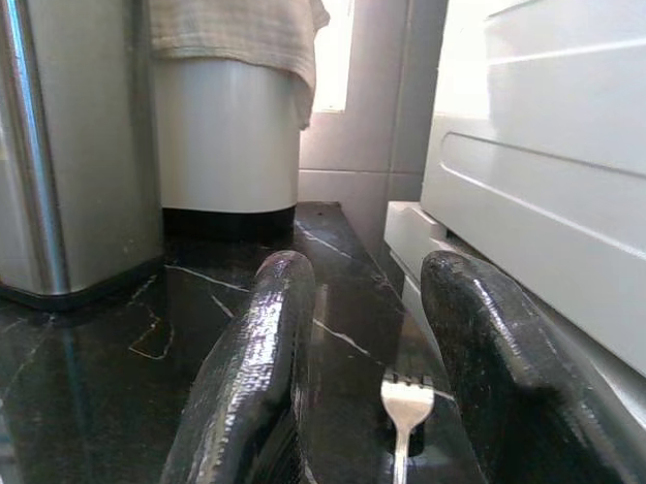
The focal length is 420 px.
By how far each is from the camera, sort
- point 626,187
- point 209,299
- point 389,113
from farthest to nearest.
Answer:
point 389,113 → point 209,299 → point 626,187

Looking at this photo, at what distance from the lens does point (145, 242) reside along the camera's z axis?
0.332m

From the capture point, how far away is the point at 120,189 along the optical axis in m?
0.295

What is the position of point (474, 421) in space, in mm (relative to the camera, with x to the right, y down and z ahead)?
(27, 32, 74)

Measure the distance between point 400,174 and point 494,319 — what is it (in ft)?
1.813

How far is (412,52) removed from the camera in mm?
545

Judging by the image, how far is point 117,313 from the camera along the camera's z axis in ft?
0.898

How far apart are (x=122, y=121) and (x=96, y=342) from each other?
14.9 centimetres

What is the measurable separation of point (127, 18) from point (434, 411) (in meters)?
0.304

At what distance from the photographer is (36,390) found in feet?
0.671

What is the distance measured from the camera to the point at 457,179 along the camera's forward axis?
1.159 feet

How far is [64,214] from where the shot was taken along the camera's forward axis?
0.268 meters

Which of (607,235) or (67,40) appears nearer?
(607,235)

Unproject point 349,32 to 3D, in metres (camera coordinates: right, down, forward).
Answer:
(0.035, -0.272, 0.530)

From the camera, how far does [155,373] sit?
0.726ft

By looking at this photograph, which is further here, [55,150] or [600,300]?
[55,150]

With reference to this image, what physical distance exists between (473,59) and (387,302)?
0.696ft

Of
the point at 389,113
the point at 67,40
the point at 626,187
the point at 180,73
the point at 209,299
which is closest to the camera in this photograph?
the point at 626,187

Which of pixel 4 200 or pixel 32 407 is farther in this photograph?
pixel 4 200

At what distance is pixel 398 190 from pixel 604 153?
0.410m

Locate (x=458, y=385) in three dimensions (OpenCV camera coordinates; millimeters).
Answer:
(27, 29, 82)

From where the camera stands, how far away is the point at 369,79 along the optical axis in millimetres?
554

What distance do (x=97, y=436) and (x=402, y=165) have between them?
0.508 meters
